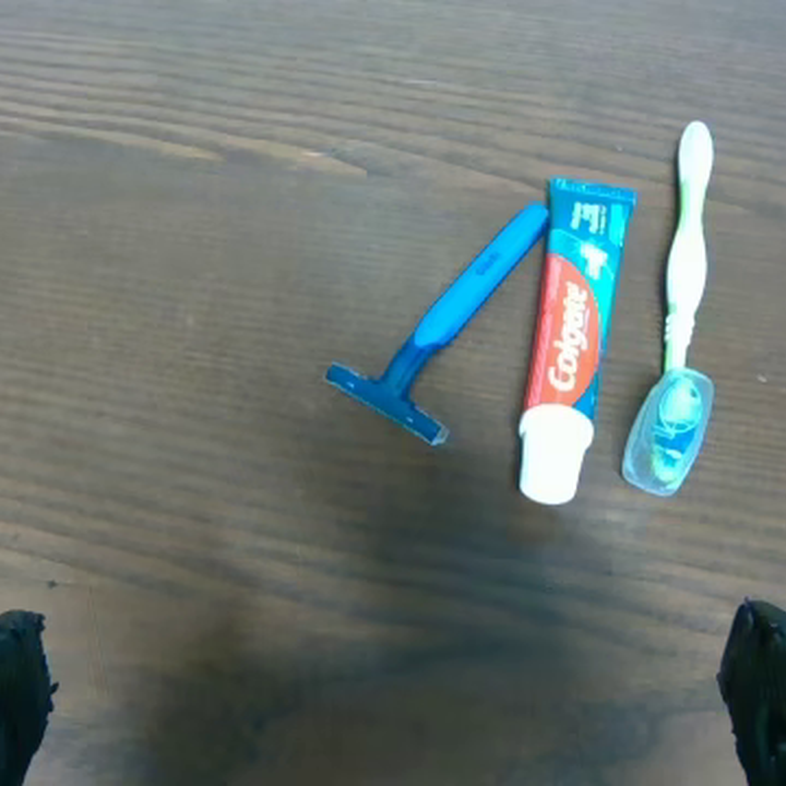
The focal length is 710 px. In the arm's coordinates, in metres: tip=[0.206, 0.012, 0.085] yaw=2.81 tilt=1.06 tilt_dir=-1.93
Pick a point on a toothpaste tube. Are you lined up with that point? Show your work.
Toothpaste tube: at (592, 208)
Spot straight below the gripper: (346, 750)
Offset right in the image ≈ 0.088 m
Offset up in the image ≈ 0.186 m
Image right, in the arm's axes = (cos(yaw), sin(yaw)) = (cos(2.81), sin(2.81)) = (-0.946, 0.326)
Image up, in the arm's axes = (-sin(yaw), cos(yaw)) = (-0.326, -0.946)
Move = offset right * image right + offset up * image up = 0.088 * (-0.946, 0.326) + 0.186 * (-0.326, -0.946) = (-0.144, -0.147) m
New position = tip + move = (0.206, 0.012) + (-0.144, -0.147) = (0.062, -0.135) m
Distance to move = sqrt((-0.144)^2 + (-0.147)^2) = 0.206 m
Lined up (within 0.02 m)? 0.206 >= 0.02, so no
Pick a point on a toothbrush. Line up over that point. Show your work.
Toothbrush: at (695, 149)
Spot straight below the gripper: (346, 750)
Offset right in the image ≈ 0.140 m
Offset up in the image ≈ 0.229 m
Image right, in the arm's axes = (cos(yaw), sin(yaw)) = (cos(2.81), sin(2.81)) = (-0.946, 0.326)
Image up, in the arm's axes = (-sin(yaw), cos(yaw)) = (-0.326, -0.946)
Move = offset right * image right + offset up * image up = 0.140 * (-0.946, 0.326) + 0.229 * (-0.326, -0.946) = (-0.207, -0.171) m
New position = tip + move = (0.206, 0.012) + (-0.207, -0.171) = (-0.001, -0.159) m
Distance to move = sqrt((-0.207)^2 + (-0.171)^2) = 0.268 m
Lined up before the move (within 0.02 m)? 0.268 >= 0.02, so no
